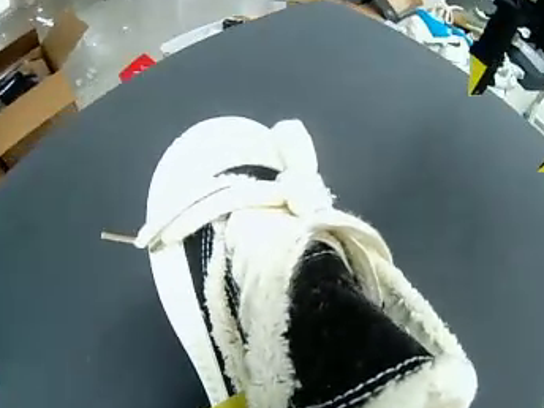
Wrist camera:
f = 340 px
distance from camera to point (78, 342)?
25.3 cm.
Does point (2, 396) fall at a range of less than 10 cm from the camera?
No.
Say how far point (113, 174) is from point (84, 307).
15.4 cm.
